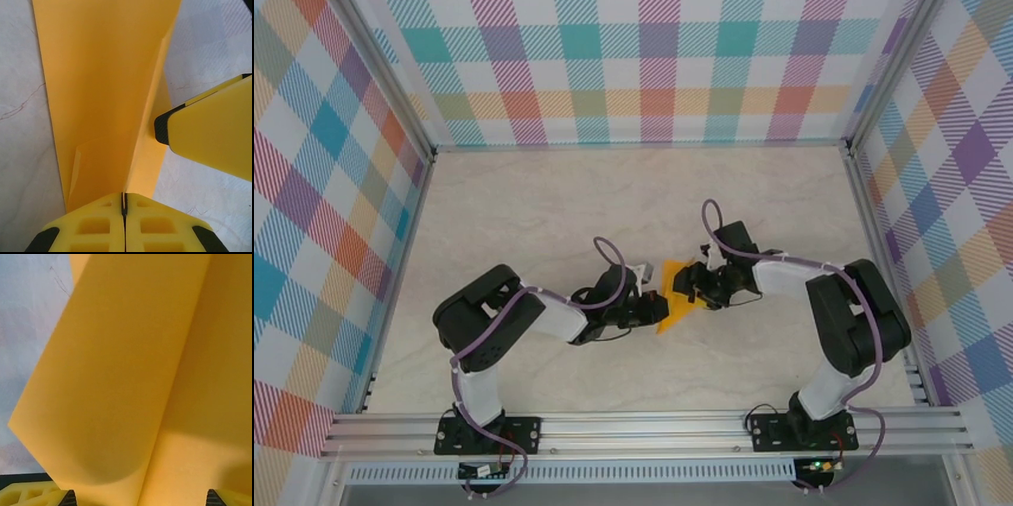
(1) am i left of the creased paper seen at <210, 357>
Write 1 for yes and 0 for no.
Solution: 1
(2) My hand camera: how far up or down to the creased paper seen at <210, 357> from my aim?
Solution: 4.8 cm up
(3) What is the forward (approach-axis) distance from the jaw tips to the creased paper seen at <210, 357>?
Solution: Approx. 1.1 cm
